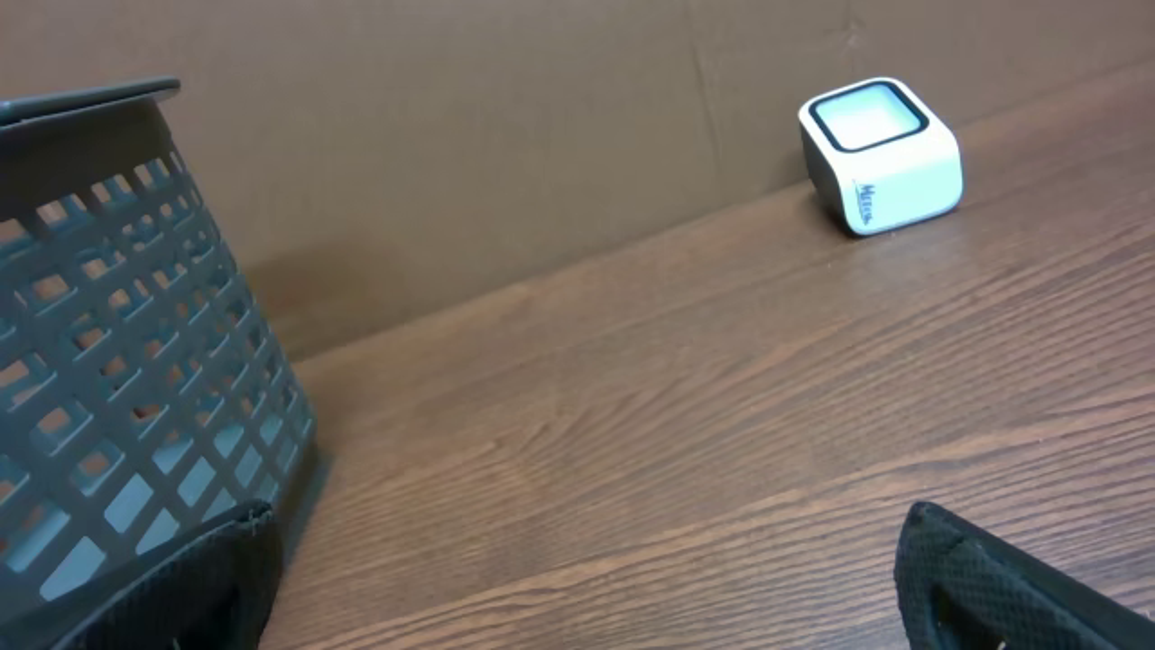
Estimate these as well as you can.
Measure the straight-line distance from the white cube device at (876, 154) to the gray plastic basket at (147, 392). About 496 mm, straight-line.
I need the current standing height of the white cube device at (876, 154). It's 86 mm tall.
